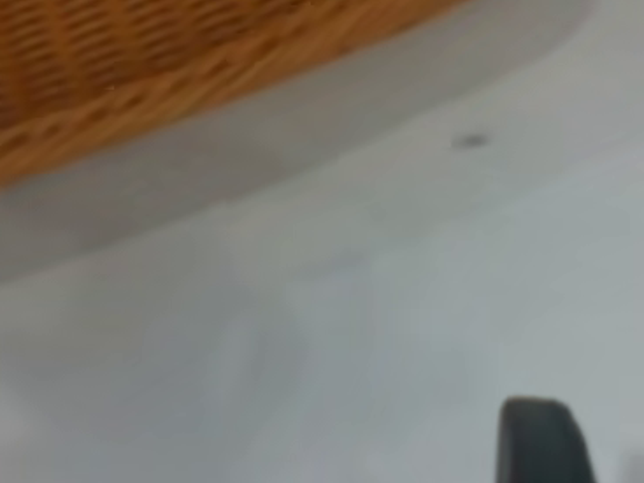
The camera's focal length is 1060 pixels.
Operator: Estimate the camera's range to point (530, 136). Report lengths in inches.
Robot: 14.0
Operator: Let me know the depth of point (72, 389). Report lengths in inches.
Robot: 15.1
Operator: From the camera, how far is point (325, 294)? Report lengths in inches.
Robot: 14.3
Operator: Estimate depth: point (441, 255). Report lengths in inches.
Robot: 14.0
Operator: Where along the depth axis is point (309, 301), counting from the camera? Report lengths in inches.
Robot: 14.4
